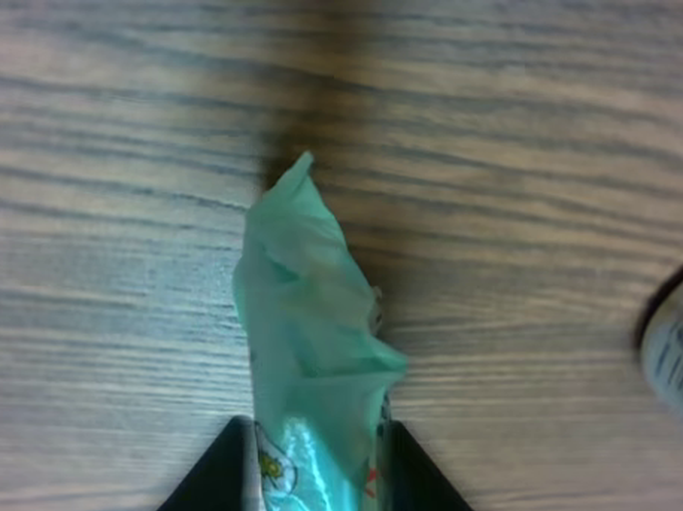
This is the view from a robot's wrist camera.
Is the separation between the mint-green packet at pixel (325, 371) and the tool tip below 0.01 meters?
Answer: No.
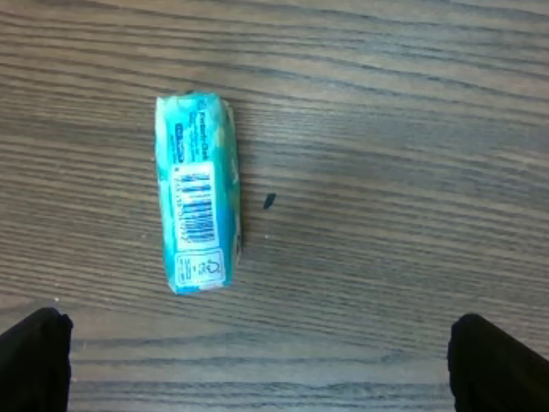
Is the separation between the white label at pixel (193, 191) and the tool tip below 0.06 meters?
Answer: No.
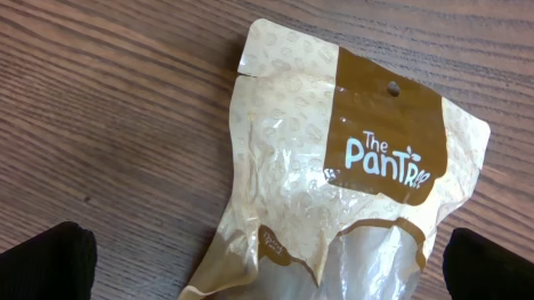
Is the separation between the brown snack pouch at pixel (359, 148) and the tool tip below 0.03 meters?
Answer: No.
